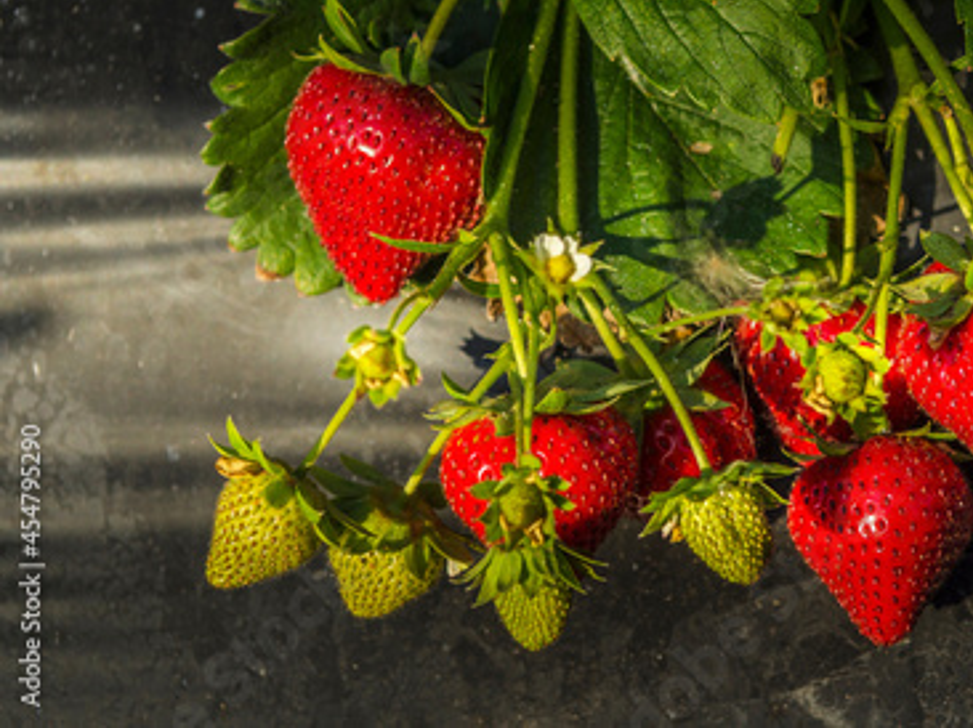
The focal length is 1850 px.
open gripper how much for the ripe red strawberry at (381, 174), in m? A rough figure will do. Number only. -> 0.03
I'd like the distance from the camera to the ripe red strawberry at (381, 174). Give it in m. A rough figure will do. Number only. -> 0.33
